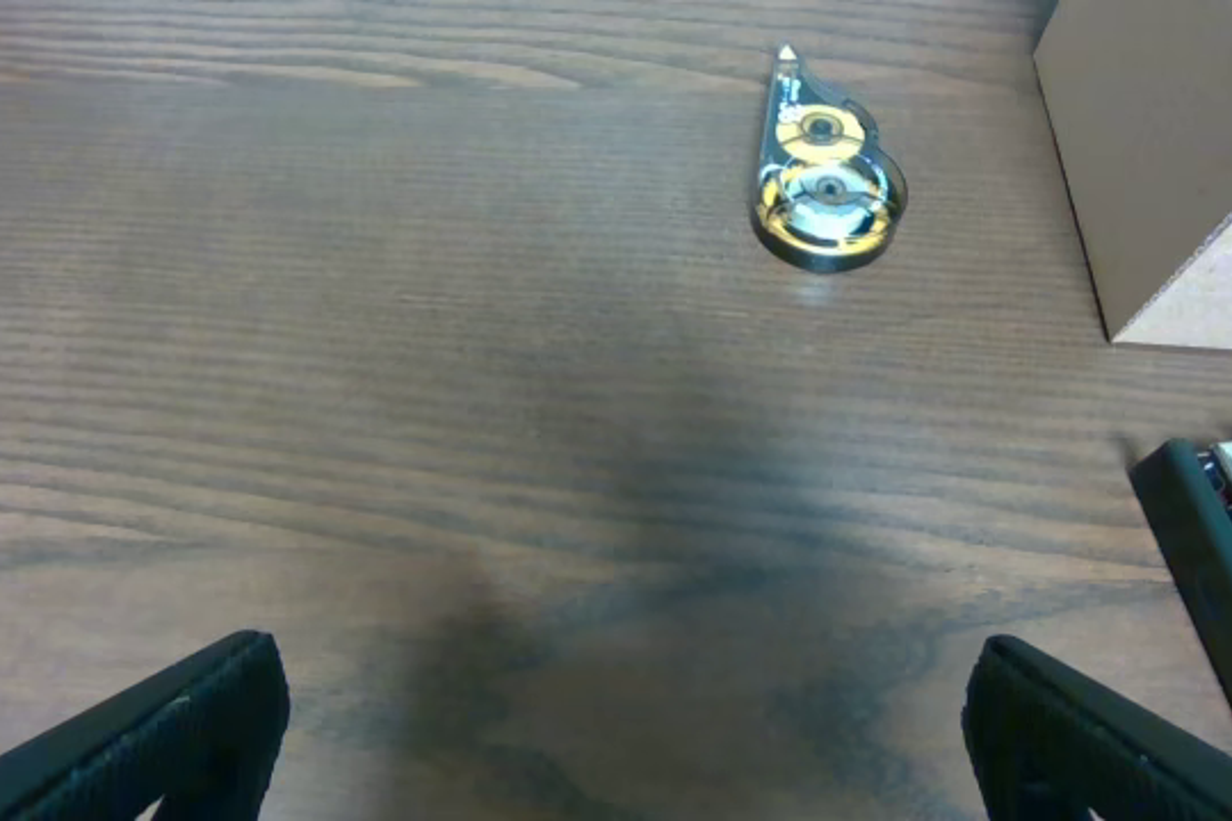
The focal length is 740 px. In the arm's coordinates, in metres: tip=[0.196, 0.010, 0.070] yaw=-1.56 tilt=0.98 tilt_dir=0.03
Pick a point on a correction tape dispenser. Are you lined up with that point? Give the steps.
Correction tape dispenser: pixel (820, 179)
Spot straight below the gripper: (622, 744)
Error right in the image ~ 0.061 m
Error up in the image ~ 0.161 m
Image right, in the arm's axes = (cos(yaw), sin(yaw)) = (cos(-1.56), sin(-1.56)) = (0.011, -1.000)
Image up, in the arm's axes = (-sin(yaw), cos(yaw)) = (1.000, 0.011)
Move = error right * image right + error up * image up = 0.061 * (0.011, -1.000) + 0.161 * (1.000, 0.011) = (0.162, -0.059) m
New position = tip + move = (0.196, 0.010) + (0.162, -0.059) = (0.358, -0.049) m
Length of the move = sqrt(0.162**2 + (-0.059)**2) = 0.172 m
Lined up (within 0.02 m)? 0.172 >= 0.02, so no
